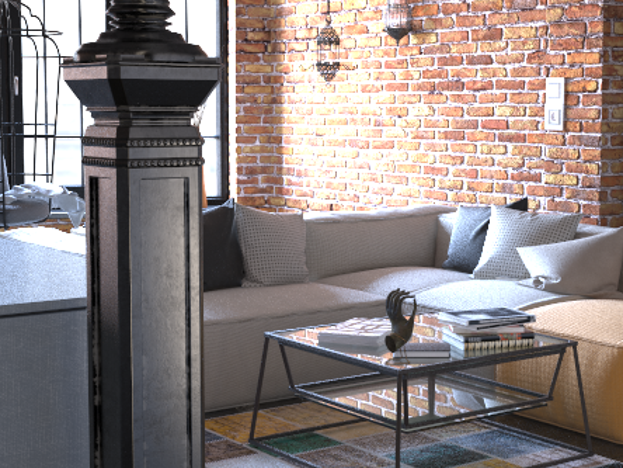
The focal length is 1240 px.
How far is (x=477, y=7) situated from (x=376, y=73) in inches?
37.4

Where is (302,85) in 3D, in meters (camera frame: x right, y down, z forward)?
(-0.06, -0.95, 7.92)

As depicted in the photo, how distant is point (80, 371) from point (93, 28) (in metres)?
43.7

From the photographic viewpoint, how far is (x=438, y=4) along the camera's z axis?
22.2 feet

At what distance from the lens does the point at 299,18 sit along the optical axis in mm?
7899

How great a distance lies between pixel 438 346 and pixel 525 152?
255 cm

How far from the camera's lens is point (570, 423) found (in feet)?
14.8

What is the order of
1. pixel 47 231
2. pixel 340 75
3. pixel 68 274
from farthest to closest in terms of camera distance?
pixel 340 75, pixel 47 231, pixel 68 274

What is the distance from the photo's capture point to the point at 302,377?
510 cm

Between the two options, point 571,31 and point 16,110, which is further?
point 16,110

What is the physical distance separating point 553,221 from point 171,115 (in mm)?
3743

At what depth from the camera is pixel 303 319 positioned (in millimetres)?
5093

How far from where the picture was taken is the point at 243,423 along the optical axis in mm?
4687

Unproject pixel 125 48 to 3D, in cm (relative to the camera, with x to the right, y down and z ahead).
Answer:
(-29, -29, 196)

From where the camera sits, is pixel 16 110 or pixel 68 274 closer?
pixel 68 274

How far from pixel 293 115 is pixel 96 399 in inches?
236

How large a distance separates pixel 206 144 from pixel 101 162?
43.9 m

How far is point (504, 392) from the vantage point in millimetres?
4311

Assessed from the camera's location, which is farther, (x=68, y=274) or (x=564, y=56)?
(x=564, y=56)

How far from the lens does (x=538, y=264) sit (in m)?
5.29

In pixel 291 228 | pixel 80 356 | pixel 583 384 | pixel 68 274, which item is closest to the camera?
pixel 80 356

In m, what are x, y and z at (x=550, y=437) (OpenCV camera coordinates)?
(0.86, 0.74, 4.46)

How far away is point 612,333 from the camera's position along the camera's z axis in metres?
4.43
